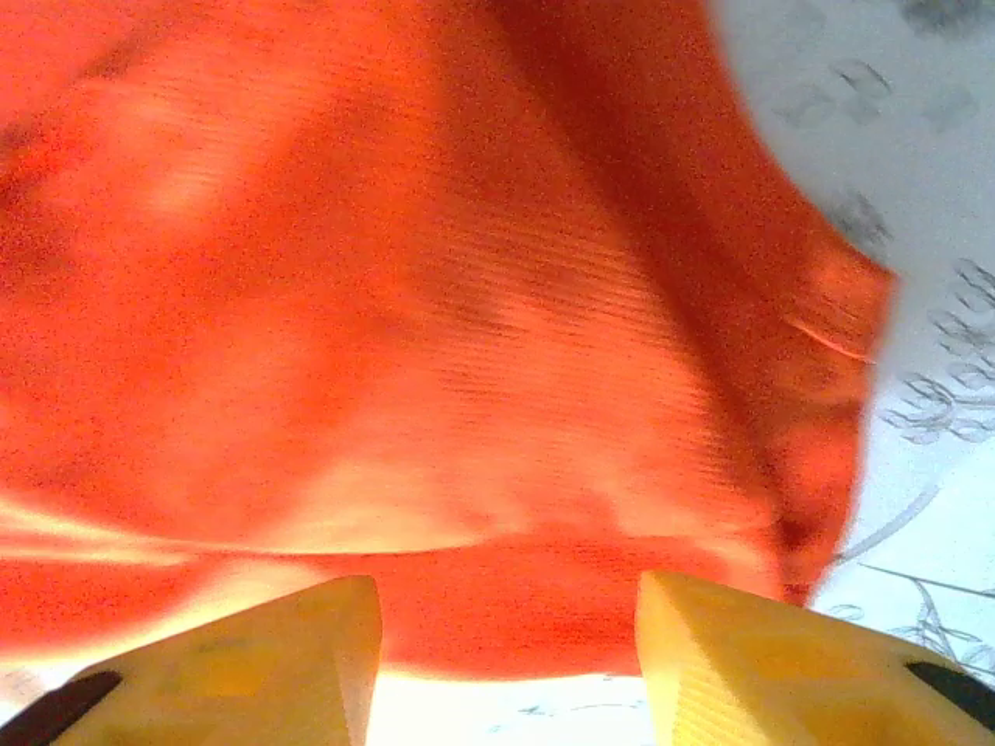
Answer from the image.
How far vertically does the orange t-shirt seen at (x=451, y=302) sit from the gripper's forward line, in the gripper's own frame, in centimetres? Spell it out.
up: four centimetres

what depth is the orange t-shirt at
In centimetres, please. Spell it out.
eleven centimetres

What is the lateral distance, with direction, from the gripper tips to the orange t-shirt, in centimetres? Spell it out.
left: one centimetre

